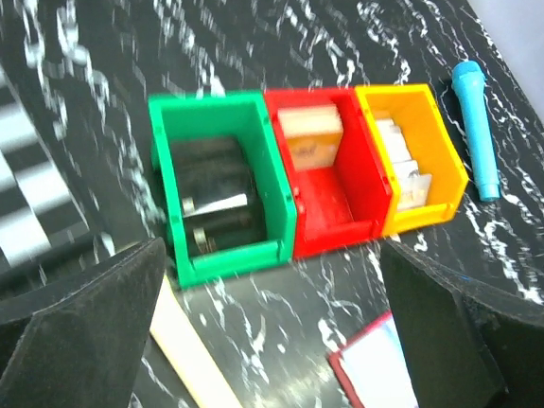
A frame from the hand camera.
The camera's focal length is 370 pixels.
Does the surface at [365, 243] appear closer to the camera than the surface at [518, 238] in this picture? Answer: Yes
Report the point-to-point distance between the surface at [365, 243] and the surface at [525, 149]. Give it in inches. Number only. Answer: 15.4
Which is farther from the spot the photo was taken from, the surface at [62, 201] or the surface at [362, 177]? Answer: surface at [362, 177]
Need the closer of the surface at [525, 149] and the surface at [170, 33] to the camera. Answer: surface at [170, 33]
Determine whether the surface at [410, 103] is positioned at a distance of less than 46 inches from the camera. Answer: Yes
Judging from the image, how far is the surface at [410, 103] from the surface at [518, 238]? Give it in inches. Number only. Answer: 10.9
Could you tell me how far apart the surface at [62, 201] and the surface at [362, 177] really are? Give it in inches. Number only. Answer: 12.8
